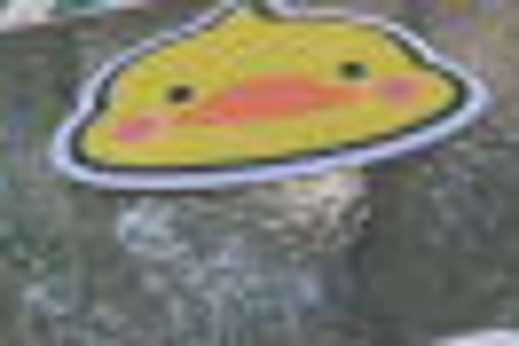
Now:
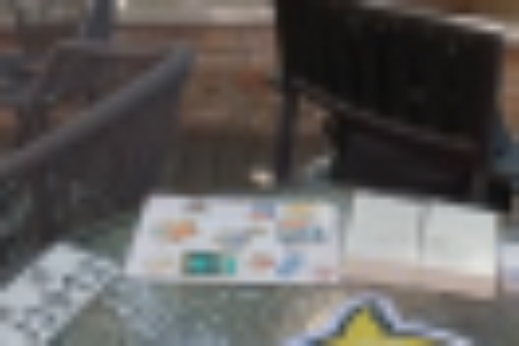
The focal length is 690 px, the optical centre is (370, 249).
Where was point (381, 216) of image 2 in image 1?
out of view
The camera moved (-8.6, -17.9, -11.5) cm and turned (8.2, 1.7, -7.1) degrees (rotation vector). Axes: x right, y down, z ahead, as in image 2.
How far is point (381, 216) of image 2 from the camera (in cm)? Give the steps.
Same point in image 1: out of view, so can't triangulate
Estimated depth: about 71.6 cm
